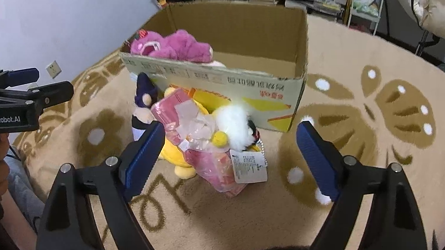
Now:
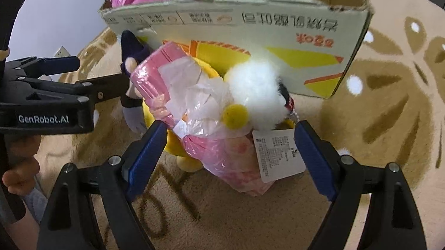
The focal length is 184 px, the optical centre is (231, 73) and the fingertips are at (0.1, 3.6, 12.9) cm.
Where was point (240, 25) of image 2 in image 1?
[225, 83]
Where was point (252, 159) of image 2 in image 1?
[229, 168]
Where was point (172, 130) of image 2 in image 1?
[178, 146]
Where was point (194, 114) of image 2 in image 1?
[194, 135]
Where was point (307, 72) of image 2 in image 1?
[269, 113]
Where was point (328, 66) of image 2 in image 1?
[281, 110]
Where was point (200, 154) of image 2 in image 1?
[195, 162]
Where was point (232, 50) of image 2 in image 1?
[219, 97]
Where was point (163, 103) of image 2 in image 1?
[174, 127]
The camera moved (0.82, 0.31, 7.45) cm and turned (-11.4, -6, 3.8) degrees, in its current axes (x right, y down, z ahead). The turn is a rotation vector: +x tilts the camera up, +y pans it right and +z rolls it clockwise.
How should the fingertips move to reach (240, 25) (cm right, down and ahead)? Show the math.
In image 1: (225, 83)
Lens distortion: too large to triangulate
Depth ≈ 11.3 cm
Right of the camera = (x - centre x) × depth / focal length = (240 - 231) × 11.3 / 184 = 0.6 cm
Down from the camera = (y - centre y) × depth / focal length = (25 - 73) × 11.3 / 184 = -2.9 cm
Offset = (right, down, depth) - fingertips = (0.6, -2.9, 11.3) - (0.1, 3.6, 12.9) = (0.5, -6.5, -1.6) cm
Would closing now pinch that exact spot? no
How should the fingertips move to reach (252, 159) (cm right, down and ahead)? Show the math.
In image 1: (229, 168)
Lens distortion: too large to triangulate
Depth ≈ 11.9 cm
Right of the camera ≈ 1.5 cm
Down from the camera ≈ 6.1 cm
Offset = (right, down, depth) - fingertips = (1.5, 6.1, 11.9) - (0.1, 3.6, 12.9) = (1.4, 2.5, -1.0) cm
Would closing now pinch that exact spot? no
